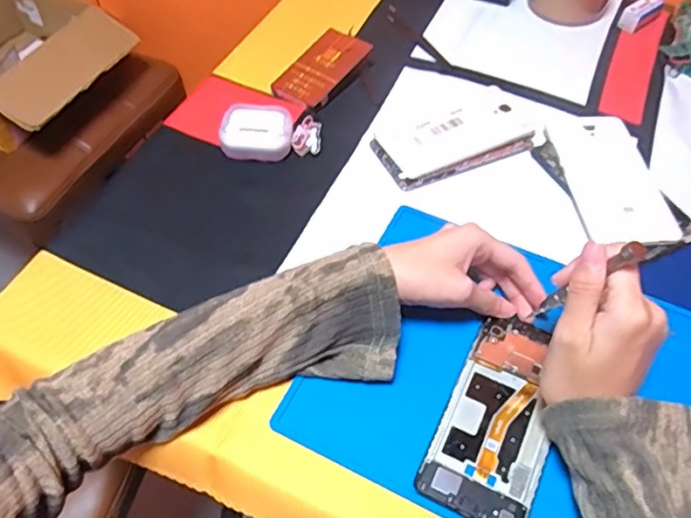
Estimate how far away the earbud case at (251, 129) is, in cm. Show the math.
Opposite edges: (218, 132), (292, 132)
Real span parallel to the image plane ~ 7.0 cm
Span in pixels = 292 - 218 = 74 px
Focal length ~ 570 px
Depth = focal length * real span / span in pixels = 570 * 7.0 / 74 = 53.9 cm
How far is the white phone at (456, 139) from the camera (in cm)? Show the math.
Opposite edges: (390, 176), (541, 122)
Real span parallel to the image plane ~ 15.1 cm
Span in pixels = sqrt((541 - 390)**2 + (176 - 122)**2) = 160 px
Depth = focal length * real span / span in pixels = 570 * 15.1 / 160 = 53.8 cm
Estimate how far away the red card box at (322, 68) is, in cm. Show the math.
Opposite edges: (290, 101), (357, 37)
Real span parallel to the image plane ~ 9.5 cm
Span in pixels = sqrt((357 - 290)**2 + (101 - 37)**2) = 93 px
Depth = focal length * real span / span in pixels = 570 * 9.5 / 93 = 58.2 cm
